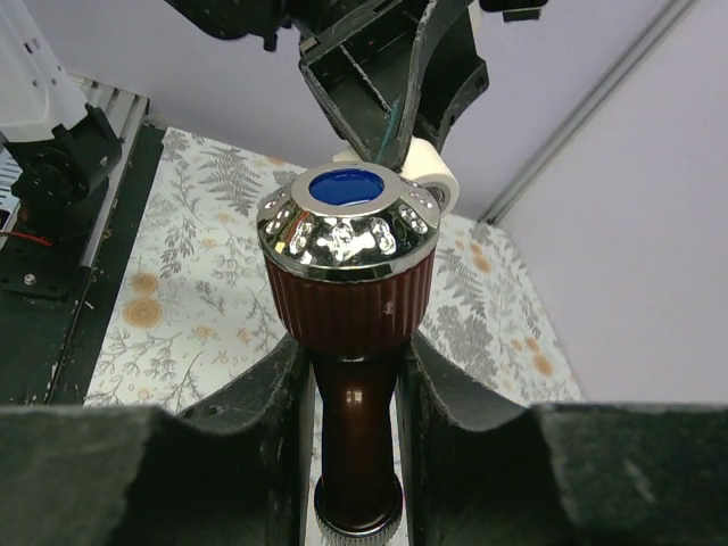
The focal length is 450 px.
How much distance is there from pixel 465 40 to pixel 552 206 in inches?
27.05

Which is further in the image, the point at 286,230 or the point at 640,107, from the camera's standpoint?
the point at 640,107

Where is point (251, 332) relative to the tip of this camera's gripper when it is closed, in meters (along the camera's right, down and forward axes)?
(-0.130, 0.052, 0.385)

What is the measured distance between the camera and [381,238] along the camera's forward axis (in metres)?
0.085

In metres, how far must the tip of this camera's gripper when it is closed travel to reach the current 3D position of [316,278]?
0.067

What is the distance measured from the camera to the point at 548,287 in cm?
85.3

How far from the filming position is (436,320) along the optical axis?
2.277 feet

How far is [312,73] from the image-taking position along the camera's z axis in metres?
0.234

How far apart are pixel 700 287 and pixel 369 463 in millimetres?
681

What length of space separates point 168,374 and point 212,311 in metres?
0.095

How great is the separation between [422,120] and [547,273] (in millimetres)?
682

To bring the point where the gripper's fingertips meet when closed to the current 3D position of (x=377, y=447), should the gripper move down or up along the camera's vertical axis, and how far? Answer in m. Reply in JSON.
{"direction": "down", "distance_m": 0.027}

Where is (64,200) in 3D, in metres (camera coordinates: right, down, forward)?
(-0.290, -0.072, 0.429)

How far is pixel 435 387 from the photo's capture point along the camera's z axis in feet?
0.287

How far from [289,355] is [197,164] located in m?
0.642

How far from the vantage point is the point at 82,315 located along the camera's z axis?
0.463m

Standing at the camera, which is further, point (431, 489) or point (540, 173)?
point (540, 173)

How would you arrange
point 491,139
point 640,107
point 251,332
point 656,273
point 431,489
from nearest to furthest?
point 431,489
point 251,332
point 656,273
point 640,107
point 491,139

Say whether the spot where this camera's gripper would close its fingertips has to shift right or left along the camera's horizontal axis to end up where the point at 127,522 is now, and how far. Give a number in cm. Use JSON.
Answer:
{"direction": "left", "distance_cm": 1.6}

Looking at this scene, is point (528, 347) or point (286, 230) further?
point (528, 347)

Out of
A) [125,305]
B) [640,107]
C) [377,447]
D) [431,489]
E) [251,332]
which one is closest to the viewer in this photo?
[431,489]

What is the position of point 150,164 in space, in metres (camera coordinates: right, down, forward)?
(-0.305, -0.159, 0.640)

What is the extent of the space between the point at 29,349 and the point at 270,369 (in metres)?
0.431

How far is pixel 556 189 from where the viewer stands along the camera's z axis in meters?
0.873

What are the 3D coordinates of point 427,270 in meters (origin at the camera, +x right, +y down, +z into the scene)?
(0.014, -0.001, 0.094)

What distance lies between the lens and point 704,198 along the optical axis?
62.4 cm

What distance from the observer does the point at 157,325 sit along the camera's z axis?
488 millimetres
